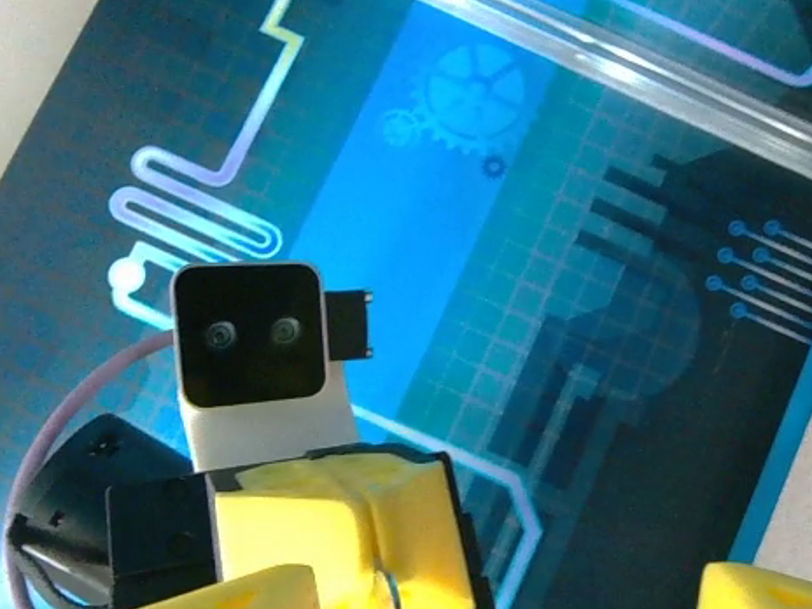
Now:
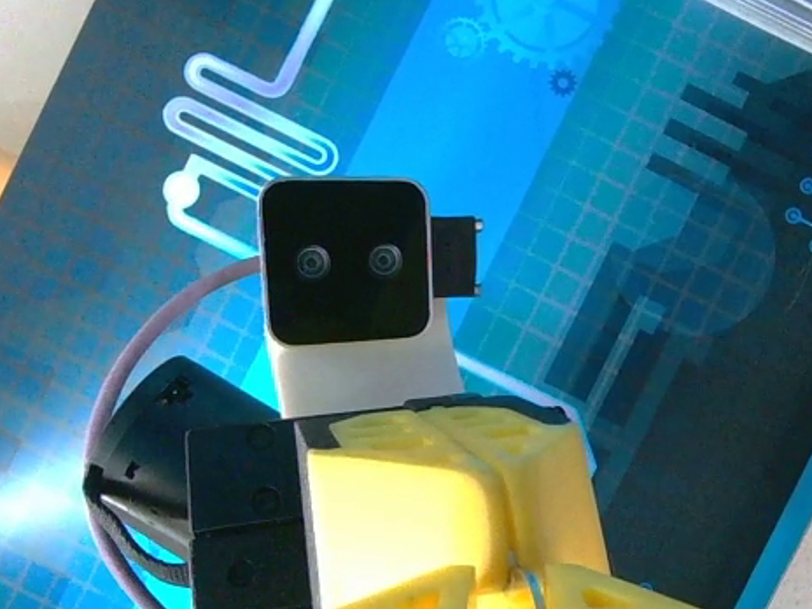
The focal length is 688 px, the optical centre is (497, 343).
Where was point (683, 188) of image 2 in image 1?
[611, 260]
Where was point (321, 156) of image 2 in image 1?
[265, 240]
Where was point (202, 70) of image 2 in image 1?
[148, 162]
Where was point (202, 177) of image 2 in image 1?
[147, 263]
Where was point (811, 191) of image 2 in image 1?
[728, 260]
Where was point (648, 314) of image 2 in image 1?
[584, 380]
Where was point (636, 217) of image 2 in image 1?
[568, 289]
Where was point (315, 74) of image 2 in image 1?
[259, 163]
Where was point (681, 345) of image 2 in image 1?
[617, 409]
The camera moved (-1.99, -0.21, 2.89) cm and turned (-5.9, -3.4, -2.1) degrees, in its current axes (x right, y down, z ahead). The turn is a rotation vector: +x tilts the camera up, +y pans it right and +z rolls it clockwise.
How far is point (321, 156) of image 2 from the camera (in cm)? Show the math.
Same point in image 1: (265, 240)
Lens distortion: small
With the camera's turn undone = (265, 240) rotated by (5.9, 3.4, 2.1) degrees = (310, 161)
Disparity in x = 310 − 321 = -11 px
Pixels from centre = 310 − 497 = -187 px
Depth = (focal length × move right − pixels from centre × move ahead) ÷ disparity = (688 × (-1.99) − (-187) × 2.89) ÷ (-11) = (-1369.12 − (-540.43)) ÷ (-11) = -828.69 ÷ (-11) = 75.3 cm
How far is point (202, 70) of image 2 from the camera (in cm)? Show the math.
Same point in image 1: (148, 162)
Lens distortion: small
With the camera's turn undone = (148, 162) rotated by (5.9, 3.4, 2.1) degrees = (195, 78)
Disparity in y = 78 − 70 = 8 px, too small to triangulate
Depth by eye ≈ 76.4 cm
